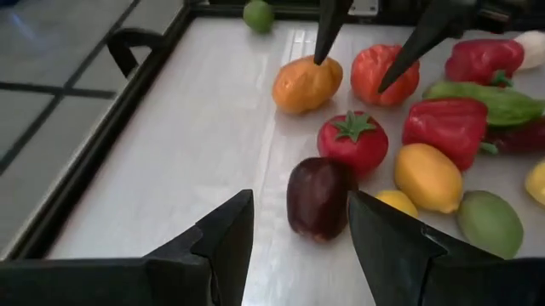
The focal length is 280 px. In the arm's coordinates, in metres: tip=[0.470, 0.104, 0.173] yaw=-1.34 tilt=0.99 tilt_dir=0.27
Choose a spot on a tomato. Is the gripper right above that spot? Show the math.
Tomato: pixel (352, 141)
Spot straight below the gripper: (300, 288)
Gap right in the picture ~ 0.054 m
Gap up in the picture ~ 0.114 m
Picture right, in the arm's axes = (cos(yaw), sin(yaw)) = (cos(-1.34), sin(-1.34)) = (0.229, -0.973)
Picture up, in the arm's axes = (-sin(yaw), cos(yaw)) = (0.973, 0.229)
Move = gap right * picture right + gap up * picture up = 0.054 * (0.229, -0.973) + 0.114 * (0.973, 0.229) = (0.123, -0.026) m
Target = tip + move = (0.470, 0.104) + (0.123, -0.026) = (0.593, 0.078) m
Distance to move = sqrt(0.123**2 + (-0.026)**2) = 0.126 m
Lined up (within 0.02 m)? 0.126 >= 0.02, so no
